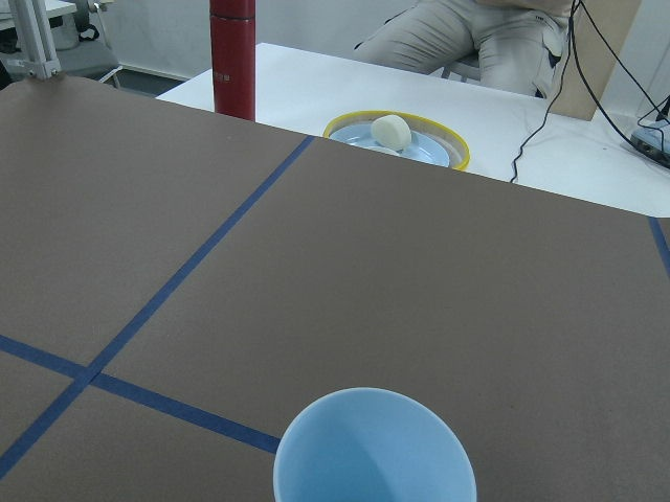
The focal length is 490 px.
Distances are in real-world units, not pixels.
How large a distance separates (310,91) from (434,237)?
2.185 feet

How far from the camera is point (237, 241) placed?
430 millimetres

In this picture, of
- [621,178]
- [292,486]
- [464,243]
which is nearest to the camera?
[292,486]

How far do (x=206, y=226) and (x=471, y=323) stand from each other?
24.6cm

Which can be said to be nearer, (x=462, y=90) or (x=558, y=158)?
(x=558, y=158)

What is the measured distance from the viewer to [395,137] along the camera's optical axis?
0.75 metres

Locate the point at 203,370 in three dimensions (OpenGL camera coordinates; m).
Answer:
(-0.086, -0.077, -0.317)

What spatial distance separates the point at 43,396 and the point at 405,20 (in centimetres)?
136.8

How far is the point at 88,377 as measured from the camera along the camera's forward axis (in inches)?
11.99

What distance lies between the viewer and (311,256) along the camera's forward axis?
16.58 inches

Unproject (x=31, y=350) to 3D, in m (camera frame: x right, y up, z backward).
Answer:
(-0.198, -0.064, -0.316)

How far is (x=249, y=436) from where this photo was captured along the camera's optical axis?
0.28 m

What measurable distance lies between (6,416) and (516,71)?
1.28 m

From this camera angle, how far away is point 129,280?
0.38m

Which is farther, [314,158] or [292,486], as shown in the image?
[314,158]

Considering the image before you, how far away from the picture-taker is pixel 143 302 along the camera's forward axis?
0.36 meters

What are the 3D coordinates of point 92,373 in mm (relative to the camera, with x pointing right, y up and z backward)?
(-153, -76, -306)

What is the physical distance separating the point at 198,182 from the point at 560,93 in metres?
0.86

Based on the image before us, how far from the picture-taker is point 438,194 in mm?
525

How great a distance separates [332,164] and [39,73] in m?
0.43

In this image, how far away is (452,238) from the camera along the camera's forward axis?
461mm

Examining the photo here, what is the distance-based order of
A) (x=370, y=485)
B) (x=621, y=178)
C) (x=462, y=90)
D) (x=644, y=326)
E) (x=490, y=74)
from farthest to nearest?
(x=490, y=74), (x=462, y=90), (x=621, y=178), (x=644, y=326), (x=370, y=485)
